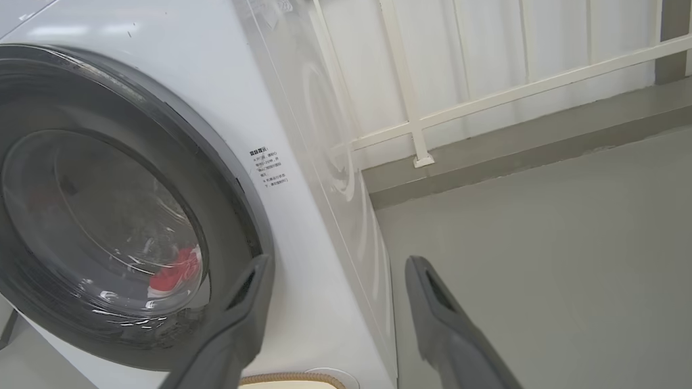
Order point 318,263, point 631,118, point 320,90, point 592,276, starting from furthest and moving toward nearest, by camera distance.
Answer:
point 631,118 → point 592,276 → point 320,90 → point 318,263

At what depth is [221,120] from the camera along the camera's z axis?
14.02 inches

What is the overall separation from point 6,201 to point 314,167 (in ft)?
1.448

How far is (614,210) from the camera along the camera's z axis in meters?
0.815

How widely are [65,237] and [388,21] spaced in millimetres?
1021

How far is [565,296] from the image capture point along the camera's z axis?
652 millimetres

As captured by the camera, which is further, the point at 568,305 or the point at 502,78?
the point at 502,78

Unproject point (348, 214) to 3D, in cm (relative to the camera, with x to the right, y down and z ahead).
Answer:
(0.2, 3.3, 52.8)

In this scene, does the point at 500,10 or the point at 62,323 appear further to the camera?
the point at 500,10

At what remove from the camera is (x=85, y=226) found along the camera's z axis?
1.762 feet

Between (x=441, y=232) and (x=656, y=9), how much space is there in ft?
3.114

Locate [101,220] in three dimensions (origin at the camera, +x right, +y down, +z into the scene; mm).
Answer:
(-422, 44, 538)

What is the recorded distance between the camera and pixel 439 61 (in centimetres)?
116.0

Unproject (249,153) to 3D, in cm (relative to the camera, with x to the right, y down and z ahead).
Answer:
(-10.9, -4.7, 36.9)

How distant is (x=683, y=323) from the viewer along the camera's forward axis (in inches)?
20.78

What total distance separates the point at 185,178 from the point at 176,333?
10.55 inches

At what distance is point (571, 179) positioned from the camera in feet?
3.220

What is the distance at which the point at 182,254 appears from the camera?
1.810 feet

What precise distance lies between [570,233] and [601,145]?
17.60 inches

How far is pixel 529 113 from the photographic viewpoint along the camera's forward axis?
1241 millimetres

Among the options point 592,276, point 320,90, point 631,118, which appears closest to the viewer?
point 320,90

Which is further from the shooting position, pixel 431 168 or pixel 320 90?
pixel 431 168

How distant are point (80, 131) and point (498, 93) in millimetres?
1151
